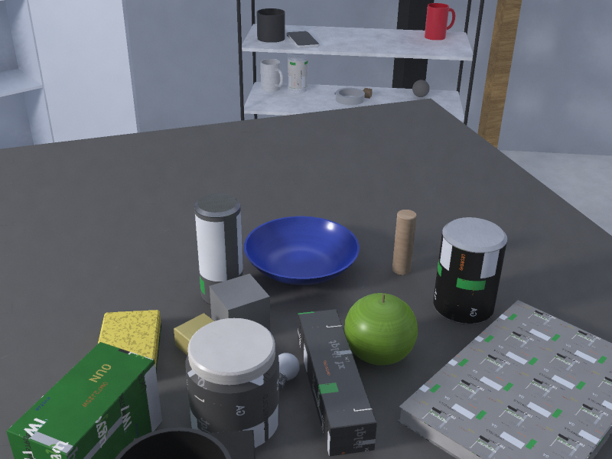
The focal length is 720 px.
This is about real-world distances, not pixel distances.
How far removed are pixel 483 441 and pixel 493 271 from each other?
0.214 m

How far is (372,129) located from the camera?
1.351 m

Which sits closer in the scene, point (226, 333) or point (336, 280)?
point (226, 333)

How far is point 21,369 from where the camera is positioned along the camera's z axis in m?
0.784

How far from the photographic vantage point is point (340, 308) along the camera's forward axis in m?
0.883

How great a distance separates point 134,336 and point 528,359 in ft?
1.417

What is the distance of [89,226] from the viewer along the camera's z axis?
1.041m

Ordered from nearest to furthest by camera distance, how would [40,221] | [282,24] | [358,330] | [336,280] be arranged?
[358,330] < [336,280] < [40,221] < [282,24]

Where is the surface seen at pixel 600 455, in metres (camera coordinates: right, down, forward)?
(0.283, 0.218, 0.692)

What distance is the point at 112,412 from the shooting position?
63.0cm

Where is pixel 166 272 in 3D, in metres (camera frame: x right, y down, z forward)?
(-0.183, 0.057, 0.943)

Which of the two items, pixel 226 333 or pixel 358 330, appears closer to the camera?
pixel 226 333

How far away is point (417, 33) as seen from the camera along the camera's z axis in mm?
2334

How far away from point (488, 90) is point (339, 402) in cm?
233.2

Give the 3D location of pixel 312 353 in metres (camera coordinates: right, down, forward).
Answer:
(0.007, 0.130, 0.754)

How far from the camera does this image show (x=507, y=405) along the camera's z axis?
2.359 ft

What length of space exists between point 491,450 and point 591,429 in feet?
0.350

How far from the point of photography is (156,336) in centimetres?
79.8

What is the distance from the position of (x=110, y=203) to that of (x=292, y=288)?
355 mm

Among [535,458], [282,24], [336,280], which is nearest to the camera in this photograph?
[535,458]

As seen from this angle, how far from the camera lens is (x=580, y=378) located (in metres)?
0.754

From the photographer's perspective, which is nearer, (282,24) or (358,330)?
(358,330)

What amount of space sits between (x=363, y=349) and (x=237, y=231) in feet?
0.665
